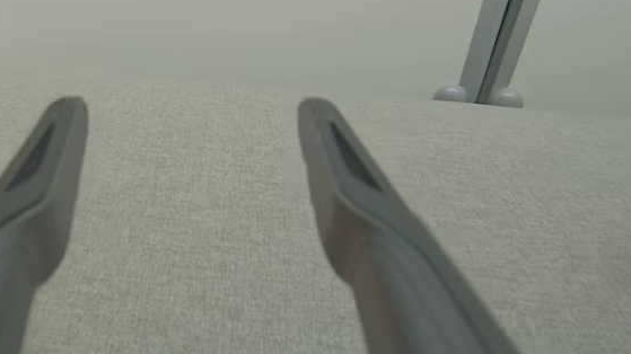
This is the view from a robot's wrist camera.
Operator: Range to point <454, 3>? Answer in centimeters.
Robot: 66.4 cm
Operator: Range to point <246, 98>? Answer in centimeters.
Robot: 39.5 cm
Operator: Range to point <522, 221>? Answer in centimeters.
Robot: 31.1 cm
